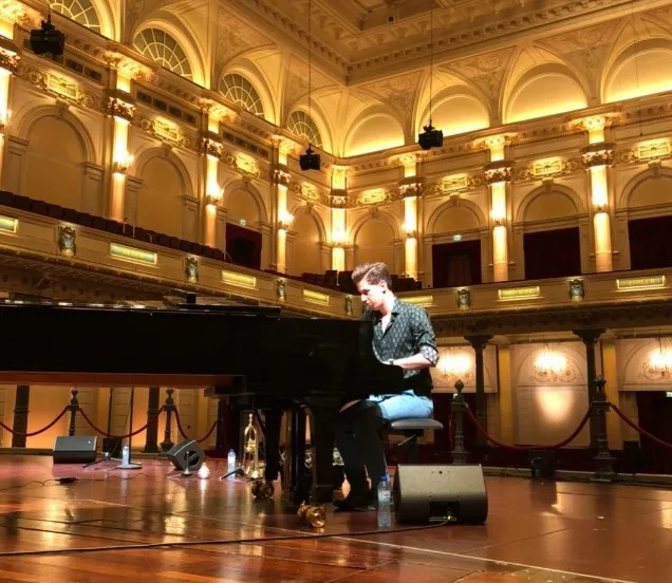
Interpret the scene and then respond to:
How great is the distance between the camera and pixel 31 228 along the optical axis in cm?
1155

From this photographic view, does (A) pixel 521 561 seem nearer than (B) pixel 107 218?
Yes

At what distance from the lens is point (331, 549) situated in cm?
272

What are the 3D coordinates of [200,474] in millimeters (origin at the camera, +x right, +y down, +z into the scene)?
(-1194, 1611, 6191)

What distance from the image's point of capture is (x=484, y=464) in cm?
1498

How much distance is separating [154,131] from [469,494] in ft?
48.3

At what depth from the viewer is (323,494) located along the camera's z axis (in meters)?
3.40

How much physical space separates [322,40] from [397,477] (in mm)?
17858

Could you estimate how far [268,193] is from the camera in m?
19.8

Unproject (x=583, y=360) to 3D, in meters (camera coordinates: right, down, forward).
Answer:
(6.66, 1.86, 18.94)

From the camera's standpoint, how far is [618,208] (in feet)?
61.4

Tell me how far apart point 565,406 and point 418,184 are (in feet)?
24.8

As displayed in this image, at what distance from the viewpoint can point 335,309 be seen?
18.3 m

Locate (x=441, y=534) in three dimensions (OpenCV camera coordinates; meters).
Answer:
(0.46, 1.07, 3.10)

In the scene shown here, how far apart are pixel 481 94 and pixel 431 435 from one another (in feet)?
32.4

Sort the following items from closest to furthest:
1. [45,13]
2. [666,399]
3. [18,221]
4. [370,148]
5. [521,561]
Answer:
1. [521,561]
2. [18,221]
3. [45,13]
4. [666,399]
5. [370,148]

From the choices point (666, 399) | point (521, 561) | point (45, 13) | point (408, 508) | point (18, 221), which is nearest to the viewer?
point (521, 561)

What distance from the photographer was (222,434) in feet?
43.9

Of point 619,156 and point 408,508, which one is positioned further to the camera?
point 619,156

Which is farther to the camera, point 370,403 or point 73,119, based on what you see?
point 73,119

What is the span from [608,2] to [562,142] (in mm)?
3624

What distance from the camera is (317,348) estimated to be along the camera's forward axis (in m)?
3.51

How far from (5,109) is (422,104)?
12.1m
